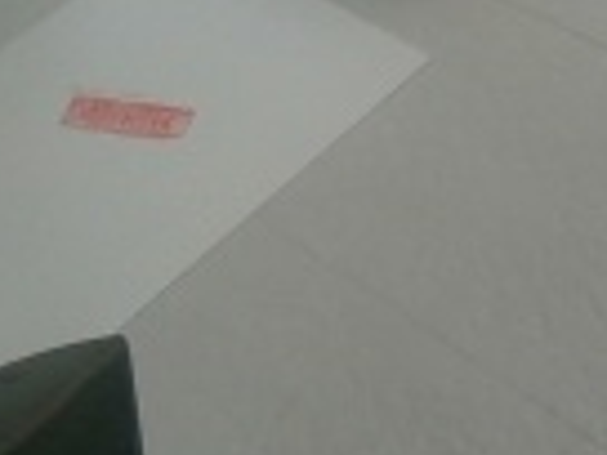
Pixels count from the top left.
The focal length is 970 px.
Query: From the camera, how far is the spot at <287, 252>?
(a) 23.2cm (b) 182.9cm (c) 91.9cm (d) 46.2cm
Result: (a) 23.2cm
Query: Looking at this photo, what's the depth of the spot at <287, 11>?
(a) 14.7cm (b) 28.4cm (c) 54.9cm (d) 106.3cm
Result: (b) 28.4cm
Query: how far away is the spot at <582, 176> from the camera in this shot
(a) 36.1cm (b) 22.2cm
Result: (b) 22.2cm
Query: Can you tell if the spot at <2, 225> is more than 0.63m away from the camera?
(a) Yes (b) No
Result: (b) No
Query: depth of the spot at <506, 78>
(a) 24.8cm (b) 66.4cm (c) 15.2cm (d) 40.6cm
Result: (a) 24.8cm
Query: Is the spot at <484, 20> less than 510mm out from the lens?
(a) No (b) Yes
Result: (b) Yes
